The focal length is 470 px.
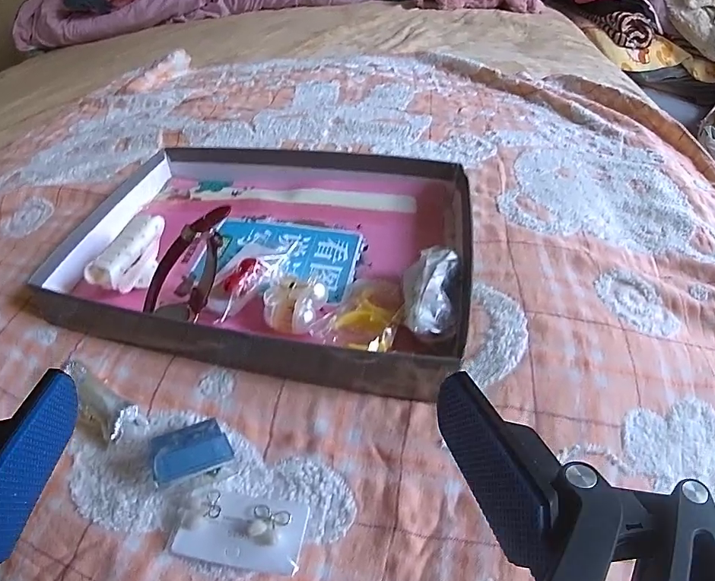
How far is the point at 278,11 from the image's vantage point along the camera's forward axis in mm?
1298

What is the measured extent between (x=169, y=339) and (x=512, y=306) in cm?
23.0

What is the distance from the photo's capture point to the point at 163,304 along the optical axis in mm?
316

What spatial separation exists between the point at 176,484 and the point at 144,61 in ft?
3.39

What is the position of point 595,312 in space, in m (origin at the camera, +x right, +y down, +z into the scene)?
(0.174, 0.019, 0.308)

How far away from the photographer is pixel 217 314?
303mm

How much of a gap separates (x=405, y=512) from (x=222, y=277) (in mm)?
202

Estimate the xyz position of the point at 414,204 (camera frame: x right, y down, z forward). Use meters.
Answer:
(0.053, -0.076, 0.418)

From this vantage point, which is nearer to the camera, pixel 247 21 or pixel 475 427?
pixel 475 427

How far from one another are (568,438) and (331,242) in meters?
0.23

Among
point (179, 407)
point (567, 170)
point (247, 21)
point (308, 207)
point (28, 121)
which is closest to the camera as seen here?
point (179, 407)

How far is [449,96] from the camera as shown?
0.64 metres

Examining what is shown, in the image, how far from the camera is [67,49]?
1.25 metres

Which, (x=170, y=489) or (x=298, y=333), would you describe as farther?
(x=298, y=333)

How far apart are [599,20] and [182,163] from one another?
1504 mm

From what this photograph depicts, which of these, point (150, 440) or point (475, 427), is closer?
point (475, 427)

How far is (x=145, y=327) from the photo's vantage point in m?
0.27

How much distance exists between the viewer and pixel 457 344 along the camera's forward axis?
26.8 centimetres

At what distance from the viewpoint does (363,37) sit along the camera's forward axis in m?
0.94

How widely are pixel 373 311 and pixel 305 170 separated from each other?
0.20 metres

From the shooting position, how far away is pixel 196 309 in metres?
0.30

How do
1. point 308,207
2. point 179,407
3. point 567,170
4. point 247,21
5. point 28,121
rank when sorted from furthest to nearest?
point 247,21 → point 28,121 → point 567,170 → point 308,207 → point 179,407

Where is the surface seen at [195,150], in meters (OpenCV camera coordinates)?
(-0.162, -0.142, 0.439)
